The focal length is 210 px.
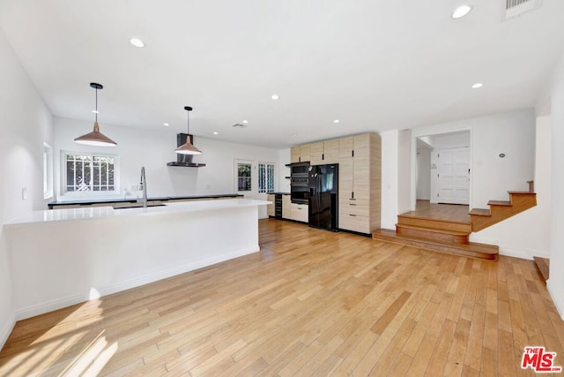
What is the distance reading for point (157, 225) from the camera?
2.93m

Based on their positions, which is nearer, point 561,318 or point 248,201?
point 561,318

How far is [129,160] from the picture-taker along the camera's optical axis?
4.98m

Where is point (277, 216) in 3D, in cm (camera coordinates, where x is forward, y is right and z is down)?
(738, -17, 97)

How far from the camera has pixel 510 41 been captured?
1938 mm

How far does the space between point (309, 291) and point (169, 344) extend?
1.49m

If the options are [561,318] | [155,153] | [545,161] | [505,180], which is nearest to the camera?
[561,318]

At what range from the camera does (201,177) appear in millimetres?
6113

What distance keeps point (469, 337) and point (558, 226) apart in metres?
1.65

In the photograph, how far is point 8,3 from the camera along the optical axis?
5.04ft

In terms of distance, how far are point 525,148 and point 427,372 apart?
15.5 feet

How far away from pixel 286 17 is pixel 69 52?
218 cm

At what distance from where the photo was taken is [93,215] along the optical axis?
2.36 metres

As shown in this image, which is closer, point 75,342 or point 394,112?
point 75,342

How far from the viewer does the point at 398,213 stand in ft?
16.9

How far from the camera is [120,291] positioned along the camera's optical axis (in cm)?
259

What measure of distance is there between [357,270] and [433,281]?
37.2 inches

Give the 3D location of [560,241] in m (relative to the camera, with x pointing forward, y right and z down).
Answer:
(2.18, 2.84, 0.54)

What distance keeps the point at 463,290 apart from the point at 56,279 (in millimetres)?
4587

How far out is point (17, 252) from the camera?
6.82 ft

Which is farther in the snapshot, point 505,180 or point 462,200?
point 462,200

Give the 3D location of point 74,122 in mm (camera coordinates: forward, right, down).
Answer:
(4332, -4197, -1337)

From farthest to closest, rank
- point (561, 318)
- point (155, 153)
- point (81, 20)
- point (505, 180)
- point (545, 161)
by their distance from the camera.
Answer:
1. point (155, 153)
2. point (505, 180)
3. point (545, 161)
4. point (561, 318)
5. point (81, 20)
